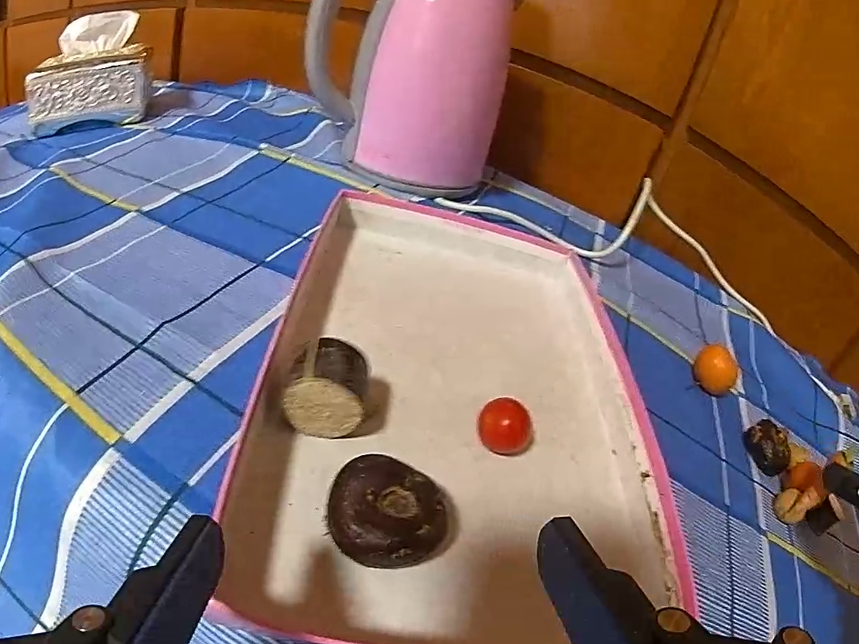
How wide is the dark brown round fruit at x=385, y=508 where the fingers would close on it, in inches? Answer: Probably around 1.8 inches.
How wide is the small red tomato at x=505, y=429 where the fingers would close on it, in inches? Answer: Probably around 1.0 inches.
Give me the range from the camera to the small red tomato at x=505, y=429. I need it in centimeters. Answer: 20.9 centimeters, roughly.
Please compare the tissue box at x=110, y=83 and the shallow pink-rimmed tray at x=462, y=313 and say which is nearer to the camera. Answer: The shallow pink-rimmed tray, I think.
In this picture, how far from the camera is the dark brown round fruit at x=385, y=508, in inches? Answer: About 6.5 inches.
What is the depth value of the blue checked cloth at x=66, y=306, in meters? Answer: 0.236 meters from the camera.
